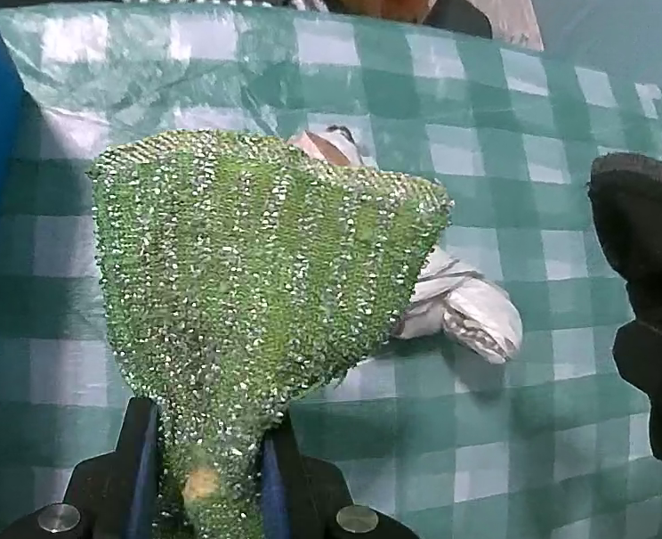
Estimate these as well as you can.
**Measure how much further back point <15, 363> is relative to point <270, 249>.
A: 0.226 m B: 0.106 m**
B

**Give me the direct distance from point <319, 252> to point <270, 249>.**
0.010 m

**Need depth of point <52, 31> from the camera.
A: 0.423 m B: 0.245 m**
B

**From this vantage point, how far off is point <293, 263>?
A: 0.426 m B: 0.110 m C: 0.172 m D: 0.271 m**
B

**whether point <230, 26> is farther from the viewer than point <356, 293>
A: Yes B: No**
A

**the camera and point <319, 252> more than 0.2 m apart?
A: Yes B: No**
B

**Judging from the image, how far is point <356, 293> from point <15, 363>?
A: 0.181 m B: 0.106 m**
A

